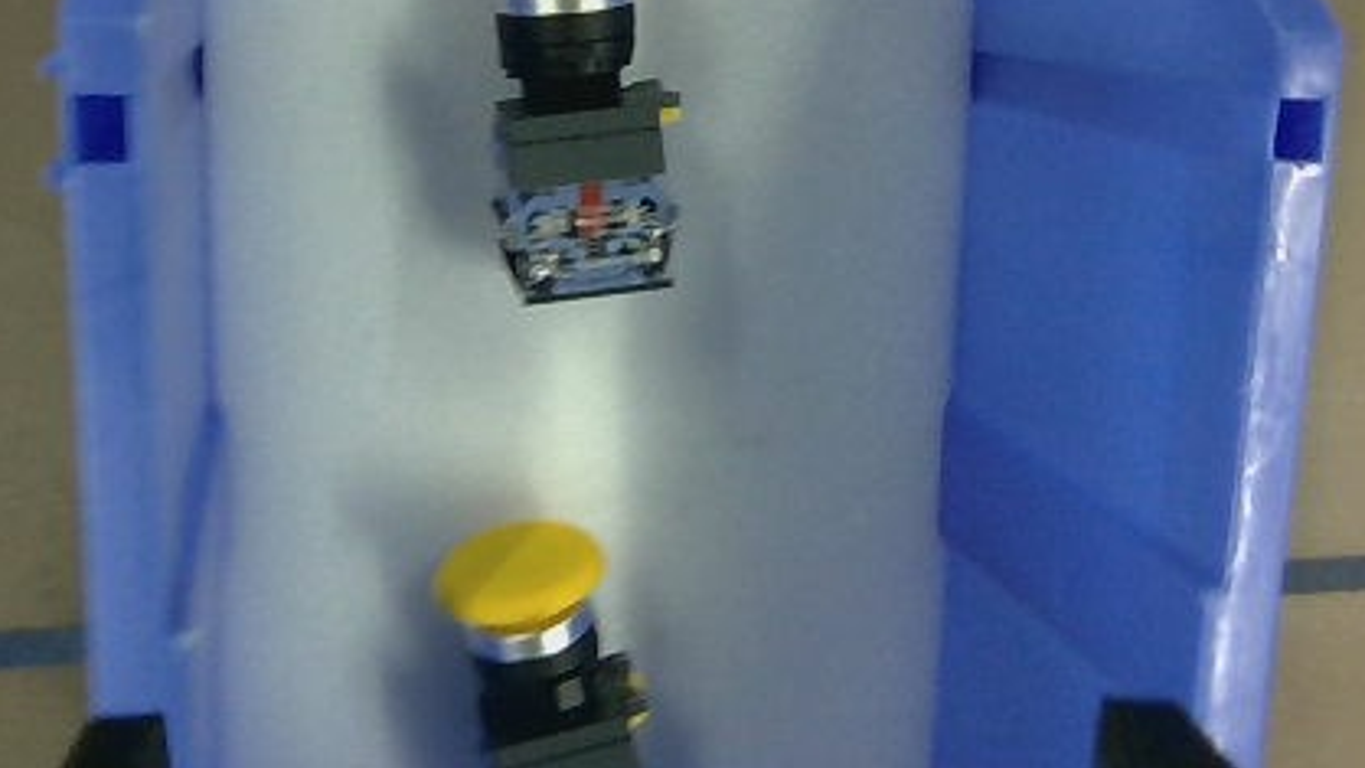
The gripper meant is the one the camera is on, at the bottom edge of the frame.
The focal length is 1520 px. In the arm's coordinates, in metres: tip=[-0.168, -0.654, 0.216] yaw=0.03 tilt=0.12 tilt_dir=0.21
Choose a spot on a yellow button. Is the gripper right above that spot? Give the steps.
Yellow button: pixel (511, 580)
Spot straight below the gripper: (469, 380)
Gap right in the image ≈ 0.007 m
Gap up in the image ≈ -0.041 m
Image right, in the arm's axes = (cos(yaw), sin(yaw)) = (cos(0.03), sin(0.03)) = (1.000, 0.030)
Image up, in the arm's axes = (-sin(yaw), cos(yaw)) = (-0.030, 1.000)
Move = gap right × image right + gap up × image up = 0.007 × (1.000, 0.030) + (-0.041) × (-0.030, 1.000) = (0.008, -0.041) m
New position = tip + move = (-0.168, -0.654) + (0.008, -0.041) = (-0.160, -0.695) m
Length of the move = √(0.008² + (-0.041)²) = 0.042 m
Lined up (within 0.02 m)? 0.042 ≥ 0.02, so no
